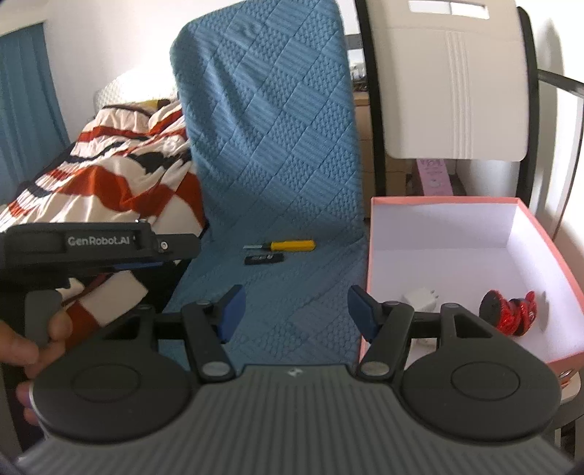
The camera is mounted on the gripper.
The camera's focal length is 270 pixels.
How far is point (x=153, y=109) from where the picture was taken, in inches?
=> 49.8
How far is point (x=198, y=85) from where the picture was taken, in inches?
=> 19.0
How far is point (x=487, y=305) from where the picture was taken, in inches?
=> 12.4
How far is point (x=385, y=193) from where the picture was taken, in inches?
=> 19.3
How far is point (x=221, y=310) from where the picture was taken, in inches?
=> 3.6
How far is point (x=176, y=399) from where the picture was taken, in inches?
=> 1.7
